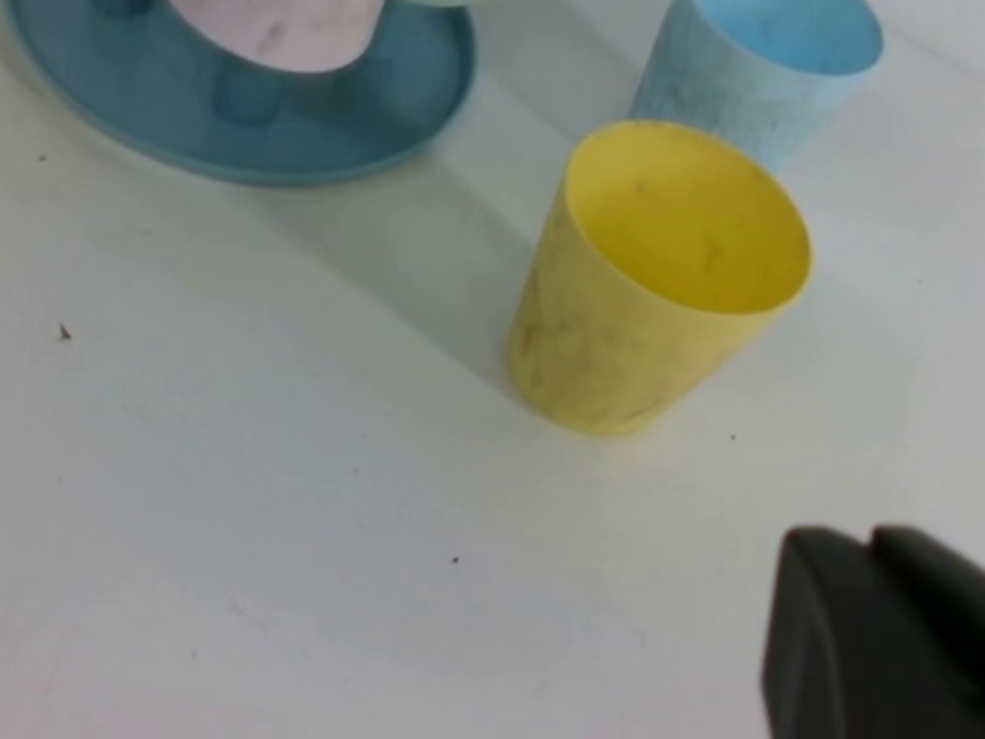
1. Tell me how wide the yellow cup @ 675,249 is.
67 mm
